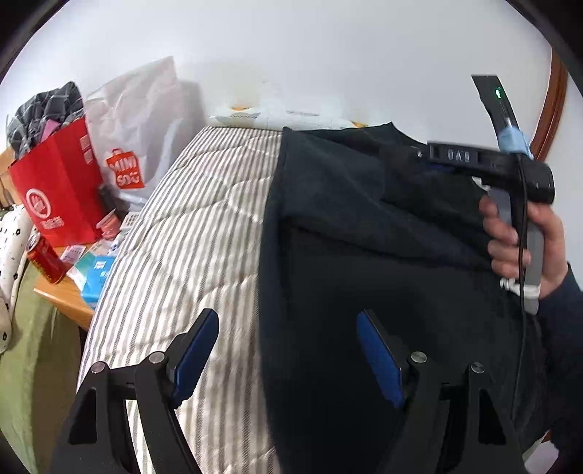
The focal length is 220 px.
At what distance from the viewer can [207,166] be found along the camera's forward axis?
291 mm

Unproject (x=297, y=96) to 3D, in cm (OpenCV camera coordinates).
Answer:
(1.8, -32.2, 38.4)

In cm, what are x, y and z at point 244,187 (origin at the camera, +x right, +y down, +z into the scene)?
(-5.5, -8.0, 26.9)

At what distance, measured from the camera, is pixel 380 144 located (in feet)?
1.206

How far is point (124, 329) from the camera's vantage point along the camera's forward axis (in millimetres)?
139

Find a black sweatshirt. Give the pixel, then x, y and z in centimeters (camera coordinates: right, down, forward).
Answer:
[364, 237], at (7.4, -1.4, 20.9)

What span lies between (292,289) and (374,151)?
0.331 m

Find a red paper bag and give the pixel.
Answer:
(58, 190)

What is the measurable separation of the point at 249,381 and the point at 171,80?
48.2cm

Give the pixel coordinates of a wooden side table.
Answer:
[69,299]

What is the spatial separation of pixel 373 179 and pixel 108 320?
13.42 inches

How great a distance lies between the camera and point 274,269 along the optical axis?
0.570ft

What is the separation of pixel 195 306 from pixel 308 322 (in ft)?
0.293

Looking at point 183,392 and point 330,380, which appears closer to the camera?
point 183,392

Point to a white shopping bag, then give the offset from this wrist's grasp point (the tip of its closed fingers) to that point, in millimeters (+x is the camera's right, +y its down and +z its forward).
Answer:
[139, 128], offset (-272, -261, 165)

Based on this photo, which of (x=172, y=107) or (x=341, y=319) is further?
(x=172, y=107)

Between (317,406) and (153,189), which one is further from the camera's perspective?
(153,189)

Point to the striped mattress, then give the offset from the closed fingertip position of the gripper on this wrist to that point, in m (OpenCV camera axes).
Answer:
[190,237], offset (-0.097, -0.049, 0.077)

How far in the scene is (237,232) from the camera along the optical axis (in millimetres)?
220

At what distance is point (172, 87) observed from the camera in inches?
11.85

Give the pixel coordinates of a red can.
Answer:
(44, 257)

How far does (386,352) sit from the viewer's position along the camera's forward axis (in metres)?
0.077

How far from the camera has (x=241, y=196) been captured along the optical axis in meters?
0.257
